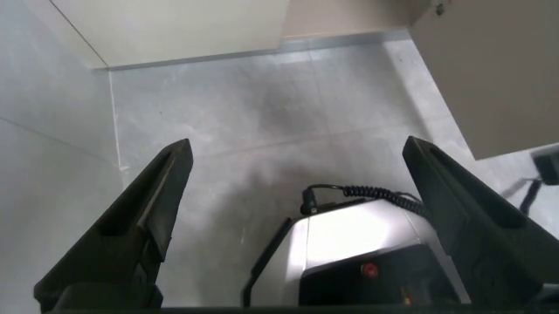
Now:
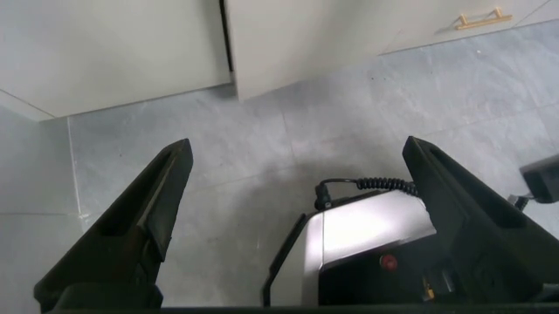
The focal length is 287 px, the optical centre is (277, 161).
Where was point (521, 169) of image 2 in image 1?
[532, 154]
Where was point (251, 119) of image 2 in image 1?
[288, 88]
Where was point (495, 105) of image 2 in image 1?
hidden
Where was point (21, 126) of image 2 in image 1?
[79, 70]
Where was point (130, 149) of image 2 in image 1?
[171, 108]
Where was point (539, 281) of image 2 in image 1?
on the gripper
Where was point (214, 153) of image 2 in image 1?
[251, 117]
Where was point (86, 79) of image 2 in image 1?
[151, 26]
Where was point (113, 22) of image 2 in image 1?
out of view
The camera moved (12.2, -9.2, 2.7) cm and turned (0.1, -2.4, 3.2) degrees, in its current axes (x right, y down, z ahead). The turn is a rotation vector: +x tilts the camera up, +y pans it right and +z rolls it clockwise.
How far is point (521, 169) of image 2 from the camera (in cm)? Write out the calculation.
In image 1: (532, 154)
Lens distortion: small
Corrected for the turn = (532, 154) rotated by (-0.1, 2.4, -3.2) degrees = (554, 139)
Disparity in x = 554 - 521 = 33 px
Pixels from centre = 554 - 277 = 277 px
Depth = (focal length · move right - pixels from centre · move ahead) / disparity = (287 · 12.2 - 277 · 2.7) / 33 = (3501.4 - 747.9) / 33 = 2753.5 / 33 = 83.4 cm
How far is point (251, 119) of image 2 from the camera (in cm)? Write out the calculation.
In image 1: (288, 88)
Lens distortion: small
Corrected for the turn = (288, 88) rotated by (-0.1, 2.4, -3.2) degrees = (296, 88)
Disparity in x = 296 - 251 = 45 px
Pixels from centre = 296 - 277 = 19 px
Depth = (focal length · move right - pixels from centre · move ahead) / disparity = (287 · 12.2 - 19 · 2.7) / 45 = (3501.4 - 51.3) / 45 = 3450.1 / 45 = 76.7 cm
